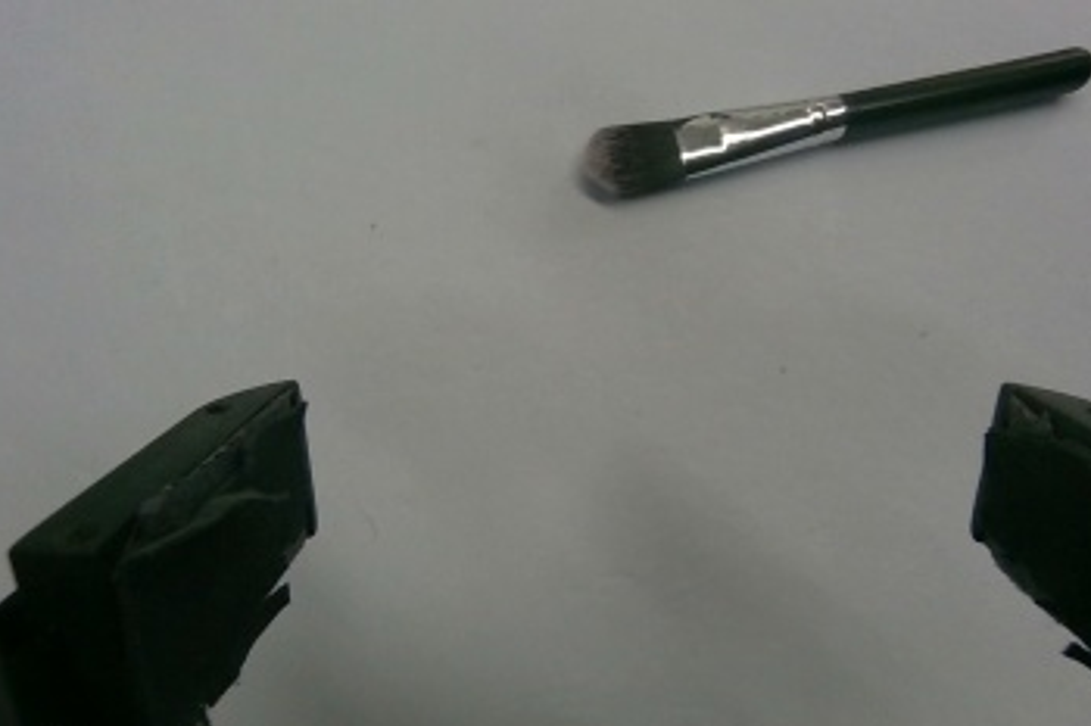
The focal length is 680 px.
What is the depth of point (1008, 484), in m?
0.080
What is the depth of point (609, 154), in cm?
17.7
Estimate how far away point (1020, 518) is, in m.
0.079
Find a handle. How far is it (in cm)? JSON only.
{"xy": [908, 104], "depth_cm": 18.1}
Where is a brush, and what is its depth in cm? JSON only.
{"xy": [646, 154], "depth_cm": 17.6}
